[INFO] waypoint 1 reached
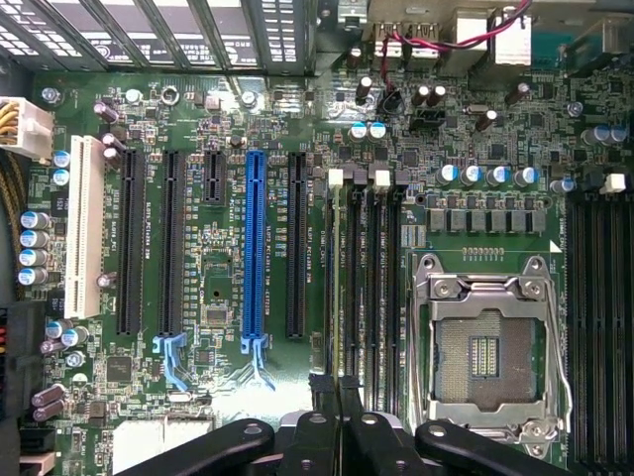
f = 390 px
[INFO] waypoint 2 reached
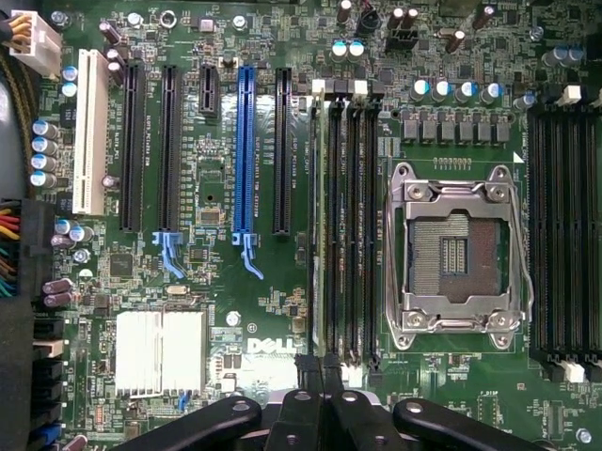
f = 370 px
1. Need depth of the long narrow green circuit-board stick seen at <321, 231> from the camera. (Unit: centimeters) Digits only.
20.1
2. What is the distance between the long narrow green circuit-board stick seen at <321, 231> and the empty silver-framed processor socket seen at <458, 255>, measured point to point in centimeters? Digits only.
7.8
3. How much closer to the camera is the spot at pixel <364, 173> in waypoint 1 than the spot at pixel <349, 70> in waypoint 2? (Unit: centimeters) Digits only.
2.8
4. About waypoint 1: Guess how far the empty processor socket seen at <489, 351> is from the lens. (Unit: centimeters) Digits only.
19.6
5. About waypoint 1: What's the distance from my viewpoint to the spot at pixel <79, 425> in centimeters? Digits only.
19.1
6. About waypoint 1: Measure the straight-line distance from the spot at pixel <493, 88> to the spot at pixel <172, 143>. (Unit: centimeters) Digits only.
16.8
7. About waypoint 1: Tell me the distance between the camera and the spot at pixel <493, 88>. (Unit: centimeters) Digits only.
20.2
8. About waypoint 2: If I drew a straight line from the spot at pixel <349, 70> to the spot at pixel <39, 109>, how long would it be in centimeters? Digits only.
17.5
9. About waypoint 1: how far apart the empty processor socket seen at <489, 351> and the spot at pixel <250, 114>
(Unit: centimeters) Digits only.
17.2
